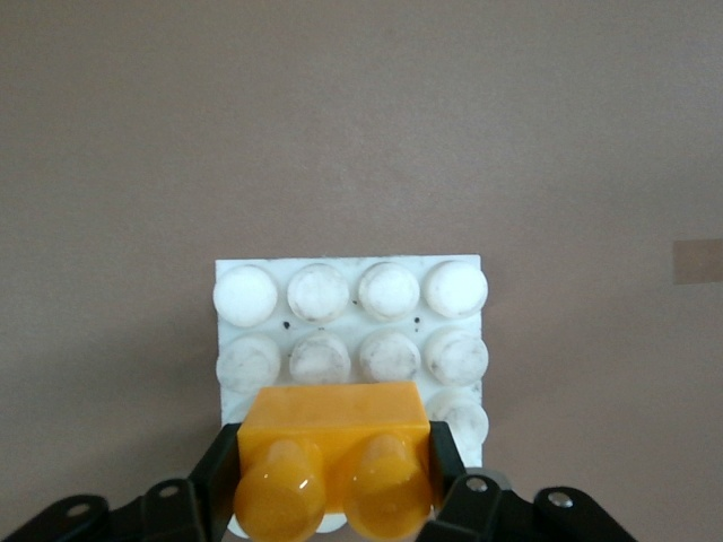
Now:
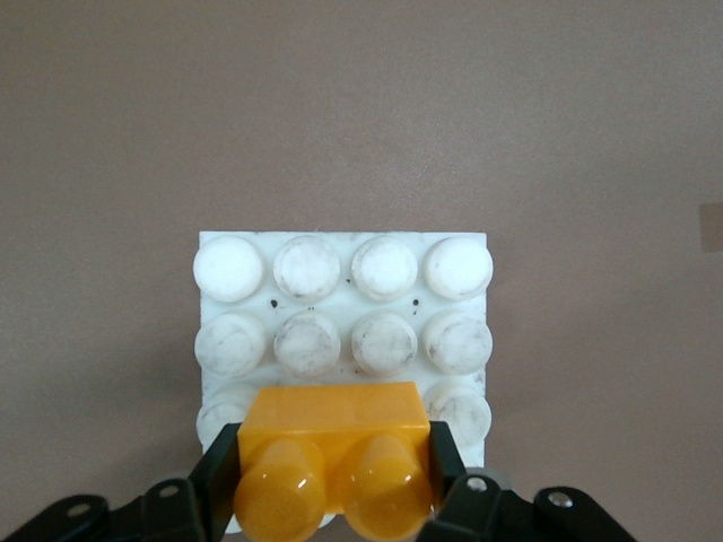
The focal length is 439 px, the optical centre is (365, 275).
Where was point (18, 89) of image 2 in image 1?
[51, 102]
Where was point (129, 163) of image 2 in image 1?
[152, 176]
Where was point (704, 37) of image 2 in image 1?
[683, 90]
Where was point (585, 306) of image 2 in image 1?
[568, 329]
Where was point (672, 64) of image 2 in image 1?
[655, 113]
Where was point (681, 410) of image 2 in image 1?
[649, 427]
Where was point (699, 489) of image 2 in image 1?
[661, 499]
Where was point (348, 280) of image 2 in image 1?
[355, 302]
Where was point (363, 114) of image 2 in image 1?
[373, 142]
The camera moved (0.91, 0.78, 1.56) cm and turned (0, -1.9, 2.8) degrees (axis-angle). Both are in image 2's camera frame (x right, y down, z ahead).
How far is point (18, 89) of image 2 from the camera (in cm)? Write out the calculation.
Match in image 1: (51, 102)
Lens distortion: small
Corrected for the turn = (51, 102) rotated by (0, 1.9, -2.8) degrees = (65, 121)
Parallax in x = 65 - 18 = 47 px
Pixels from centre = 65 - 365 = -300 px
Depth = (focal length · move right - pixels from centre · move ahead) / parallax = (439 · 0.91 - (-300) · 1.56) / 47 = (399.49 - (-468)) / 47 = 867.49 / 47 = 18.5 cm
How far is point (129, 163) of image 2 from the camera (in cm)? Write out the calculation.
Match in image 1: (152, 176)
Lens distortion: small
Corrected for the turn = (152, 176) rotated by (0, 1.9, -2.8) degrees = (165, 188)
Parallax in x = 165 - 129 = 36 px
Pixels from centre = 165 - 365 = -200 px
Depth = (focal length · move right - pixels from centre · move ahead) / parallax = (439 · 0.91 - (-200) · 1.56) / 36 = (399.49 - (-312)) / 36 = 711.49 / 36 = 19.8 cm
